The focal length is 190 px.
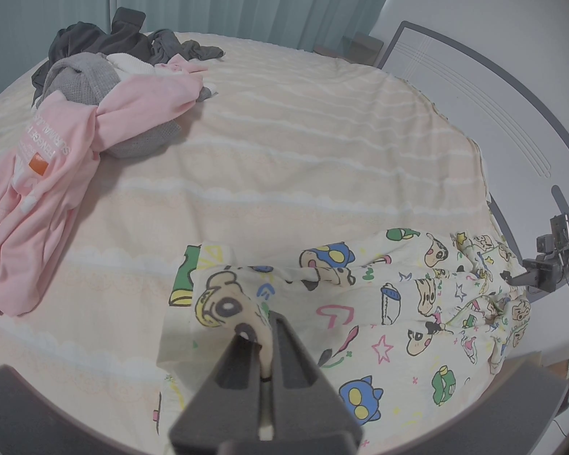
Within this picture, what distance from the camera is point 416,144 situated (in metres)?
0.40

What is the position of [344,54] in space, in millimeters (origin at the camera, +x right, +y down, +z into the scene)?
(496, -1308, 1080)

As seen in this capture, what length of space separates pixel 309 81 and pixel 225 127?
1.200 feet

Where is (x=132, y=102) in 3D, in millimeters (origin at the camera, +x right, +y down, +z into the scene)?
(-140, -117, 119)

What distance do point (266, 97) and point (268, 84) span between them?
77 mm

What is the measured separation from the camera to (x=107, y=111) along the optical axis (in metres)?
0.10

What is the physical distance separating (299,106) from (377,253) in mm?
305

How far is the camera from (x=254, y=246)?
155 millimetres

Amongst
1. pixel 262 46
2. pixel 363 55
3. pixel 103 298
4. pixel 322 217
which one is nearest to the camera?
pixel 103 298

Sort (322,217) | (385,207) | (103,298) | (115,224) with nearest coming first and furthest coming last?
(103,298)
(115,224)
(322,217)
(385,207)

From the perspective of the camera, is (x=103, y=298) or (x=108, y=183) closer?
(x=103, y=298)

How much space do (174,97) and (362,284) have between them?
254 mm

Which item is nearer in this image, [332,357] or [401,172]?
[332,357]

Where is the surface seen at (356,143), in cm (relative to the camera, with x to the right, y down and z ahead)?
(13.1, -14.7, 30.9)

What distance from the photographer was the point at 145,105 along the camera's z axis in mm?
129

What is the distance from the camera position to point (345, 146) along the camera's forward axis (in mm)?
292

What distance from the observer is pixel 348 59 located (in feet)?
3.43

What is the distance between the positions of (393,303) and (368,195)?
15.3 centimetres

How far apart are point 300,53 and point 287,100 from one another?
730mm

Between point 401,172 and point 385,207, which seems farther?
point 401,172

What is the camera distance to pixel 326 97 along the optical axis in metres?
0.40

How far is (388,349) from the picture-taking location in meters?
0.14

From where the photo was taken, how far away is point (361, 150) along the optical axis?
0.30 metres
